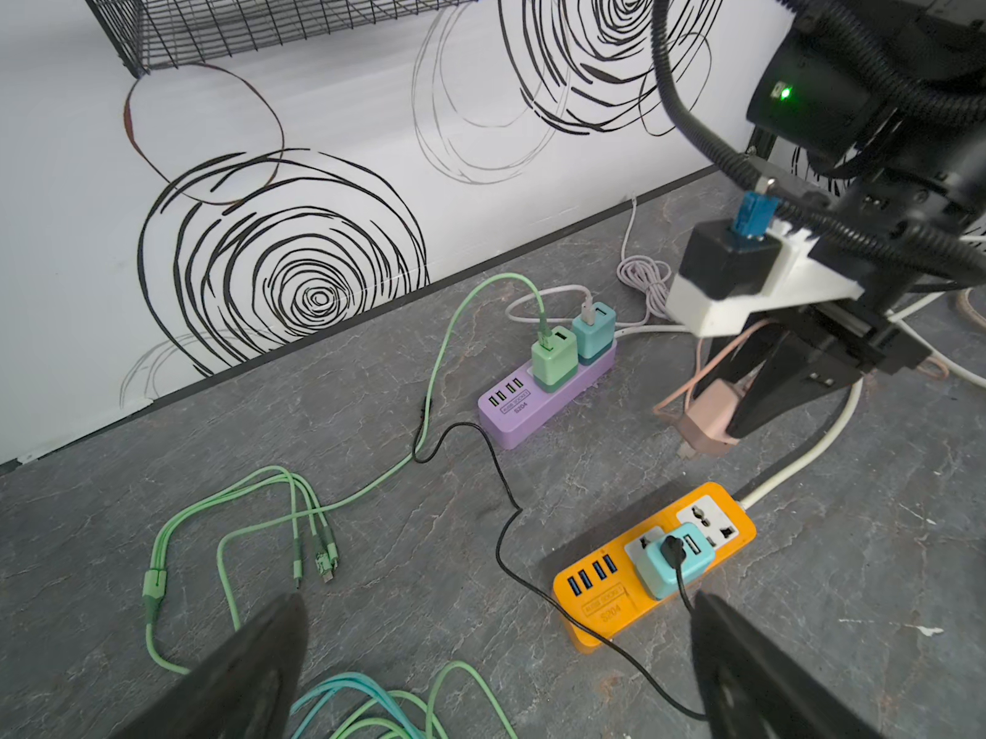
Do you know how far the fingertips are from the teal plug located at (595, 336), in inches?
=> About 12.6 inches
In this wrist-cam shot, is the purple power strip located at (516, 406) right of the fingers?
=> Yes
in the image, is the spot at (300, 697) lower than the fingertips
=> Yes
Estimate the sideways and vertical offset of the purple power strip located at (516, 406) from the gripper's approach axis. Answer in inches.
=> 0.9 inches right, 4.5 inches down
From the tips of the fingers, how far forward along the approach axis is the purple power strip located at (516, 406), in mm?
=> About 280 millimeters
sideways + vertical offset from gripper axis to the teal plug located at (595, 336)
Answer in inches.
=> 3.8 inches right, 2.2 inches down
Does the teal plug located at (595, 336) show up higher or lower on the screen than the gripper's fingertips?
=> Higher
